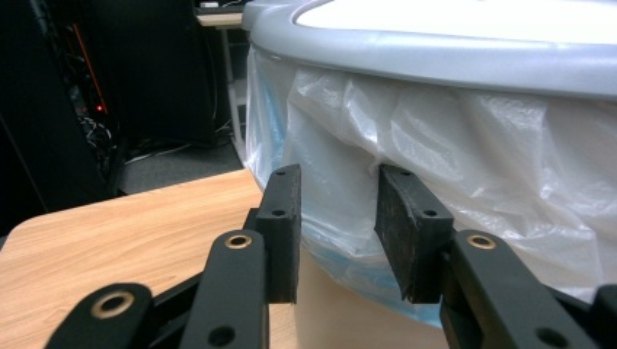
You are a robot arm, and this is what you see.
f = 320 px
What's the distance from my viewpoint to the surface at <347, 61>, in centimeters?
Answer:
About 9.3 cm.
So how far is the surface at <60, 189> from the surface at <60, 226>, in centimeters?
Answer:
~97.3 cm
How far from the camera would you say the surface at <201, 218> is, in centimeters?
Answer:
Roughly 40.3 cm.
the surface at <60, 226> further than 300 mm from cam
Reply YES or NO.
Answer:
YES.
